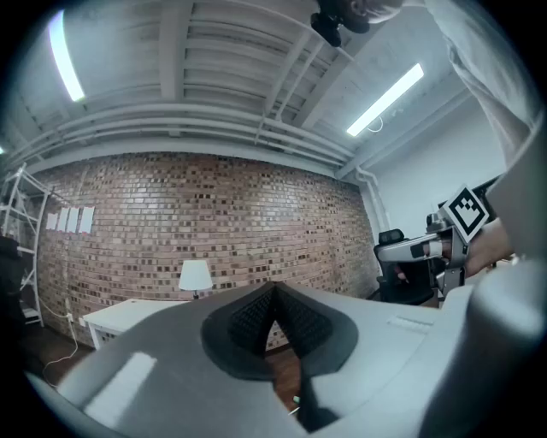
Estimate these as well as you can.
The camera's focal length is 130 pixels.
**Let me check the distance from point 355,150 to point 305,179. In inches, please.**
51.5 in

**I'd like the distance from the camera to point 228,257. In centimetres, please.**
118.7 cm

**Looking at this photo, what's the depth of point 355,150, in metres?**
2.110 m

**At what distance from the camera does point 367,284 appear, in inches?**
73.2 in

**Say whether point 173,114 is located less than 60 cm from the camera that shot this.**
nope

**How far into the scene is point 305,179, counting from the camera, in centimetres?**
198.3 cm

